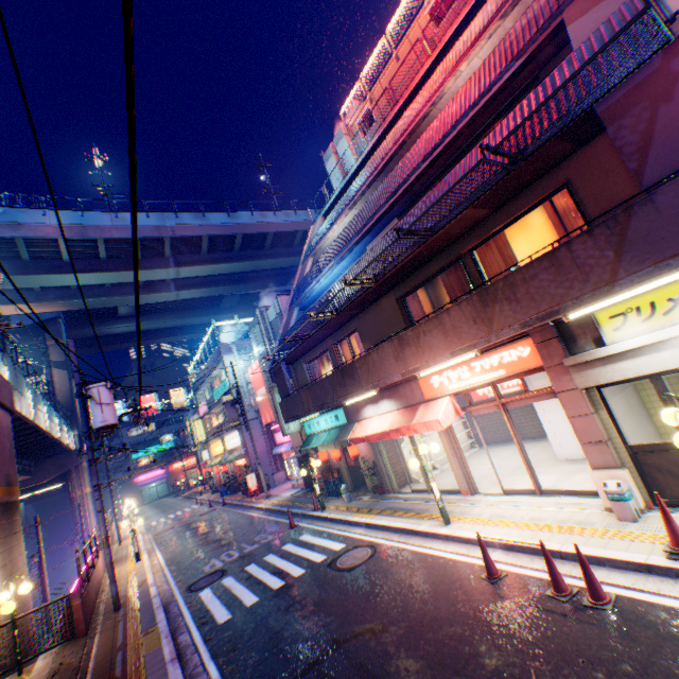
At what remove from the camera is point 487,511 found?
927cm

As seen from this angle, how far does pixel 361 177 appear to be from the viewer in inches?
685

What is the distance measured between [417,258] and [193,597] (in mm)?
12847

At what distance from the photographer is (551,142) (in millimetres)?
6523

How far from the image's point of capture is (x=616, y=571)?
18.8ft

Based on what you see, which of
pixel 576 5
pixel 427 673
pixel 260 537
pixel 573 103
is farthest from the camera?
pixel 260 537

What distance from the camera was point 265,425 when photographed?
1149 inches

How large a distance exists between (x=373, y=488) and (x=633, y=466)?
995 cm

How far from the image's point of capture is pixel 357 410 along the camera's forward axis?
14.5 metres

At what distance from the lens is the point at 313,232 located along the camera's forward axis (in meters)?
23.2

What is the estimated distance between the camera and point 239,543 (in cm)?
1535

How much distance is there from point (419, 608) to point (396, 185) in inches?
486

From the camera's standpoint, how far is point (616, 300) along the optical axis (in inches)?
246

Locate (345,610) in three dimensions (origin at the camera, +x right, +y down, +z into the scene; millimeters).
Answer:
(126, 5870, 7352)

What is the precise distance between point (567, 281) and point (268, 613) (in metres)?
10.1

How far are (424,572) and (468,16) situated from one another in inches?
751

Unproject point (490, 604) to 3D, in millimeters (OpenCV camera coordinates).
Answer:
(2681, 4693, 6020)

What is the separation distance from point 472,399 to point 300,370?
9.04 metres

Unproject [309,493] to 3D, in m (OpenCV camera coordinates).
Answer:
(-1.78, 9.10, 20.02)

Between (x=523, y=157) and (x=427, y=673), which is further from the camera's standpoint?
(x=523, y=157)

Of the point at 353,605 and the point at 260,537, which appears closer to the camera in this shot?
the point at 353,605

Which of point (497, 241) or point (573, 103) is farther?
point (497, 241)

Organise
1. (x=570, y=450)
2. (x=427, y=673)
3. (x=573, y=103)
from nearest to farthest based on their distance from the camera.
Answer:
(x=427, y=673) < (x=573, y=103) < (x=570, y=450)
